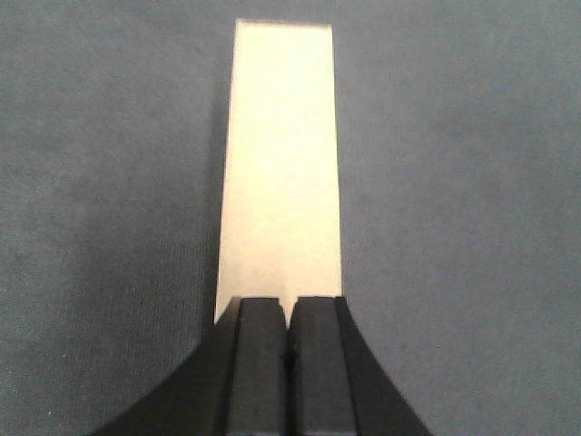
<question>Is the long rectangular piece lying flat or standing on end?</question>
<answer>It's lying flat on the surface.</answer>
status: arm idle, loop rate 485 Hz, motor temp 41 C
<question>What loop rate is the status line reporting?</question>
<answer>The loop rate is 485 Hz.</answer>
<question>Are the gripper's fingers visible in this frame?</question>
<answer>Yes, they're visible at the bottom of the frame.</answer>
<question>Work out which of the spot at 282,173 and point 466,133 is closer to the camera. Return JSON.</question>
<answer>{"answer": "spot at 282,173"}</answer>
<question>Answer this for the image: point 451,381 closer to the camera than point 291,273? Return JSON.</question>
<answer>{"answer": false}</answer>
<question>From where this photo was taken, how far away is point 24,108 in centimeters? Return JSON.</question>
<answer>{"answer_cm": 38.5}</answer>
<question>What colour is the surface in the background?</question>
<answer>It's dark grey.</answer>
